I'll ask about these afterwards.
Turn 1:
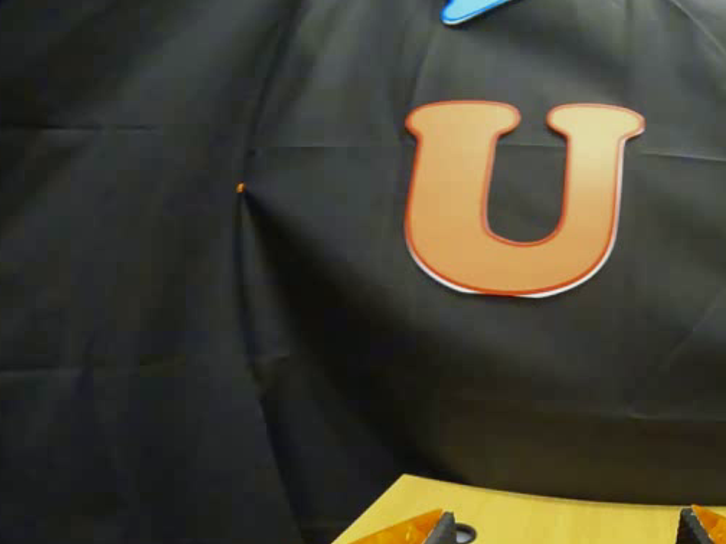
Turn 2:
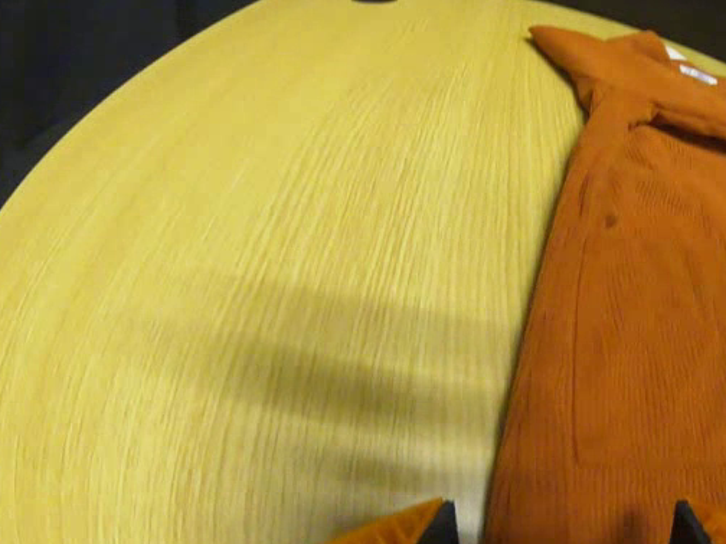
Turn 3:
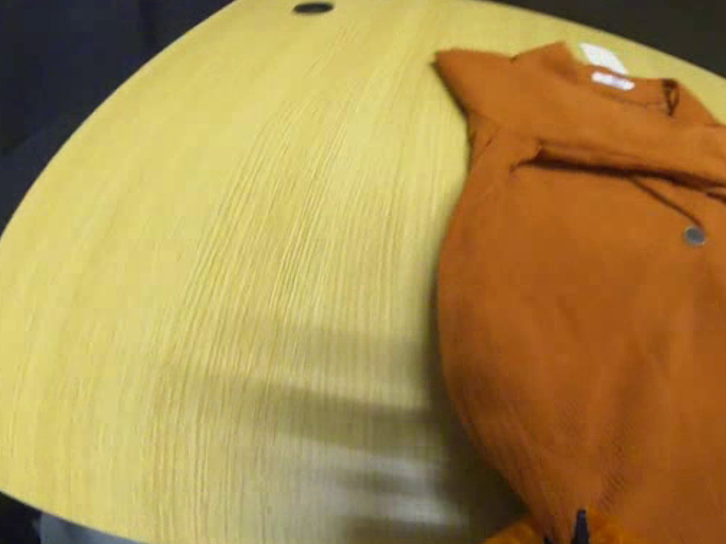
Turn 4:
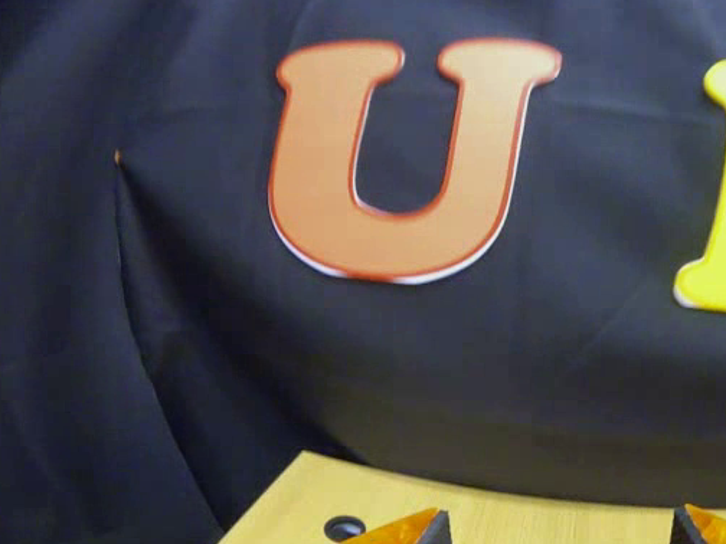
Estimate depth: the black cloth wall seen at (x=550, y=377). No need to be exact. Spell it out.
four hundred seventy-six millimetres

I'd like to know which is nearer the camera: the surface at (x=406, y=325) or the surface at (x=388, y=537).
the surface at (x=388, y=537)

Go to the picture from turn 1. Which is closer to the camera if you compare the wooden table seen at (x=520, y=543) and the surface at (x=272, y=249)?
the wooden table seen at (x=520, y=543)

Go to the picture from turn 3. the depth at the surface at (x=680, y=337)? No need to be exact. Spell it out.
two hundred forty-four millimetres

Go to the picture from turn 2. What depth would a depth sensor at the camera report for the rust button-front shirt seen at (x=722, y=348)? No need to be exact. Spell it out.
one hundred sixty millimetres

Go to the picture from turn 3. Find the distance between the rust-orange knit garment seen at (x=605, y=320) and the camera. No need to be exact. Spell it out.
two hundred fifty-four millimetres

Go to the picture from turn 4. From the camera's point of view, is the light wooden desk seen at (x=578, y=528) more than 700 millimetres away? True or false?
false

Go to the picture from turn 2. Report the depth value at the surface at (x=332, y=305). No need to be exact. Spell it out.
one hundred eighty-seven millimetres

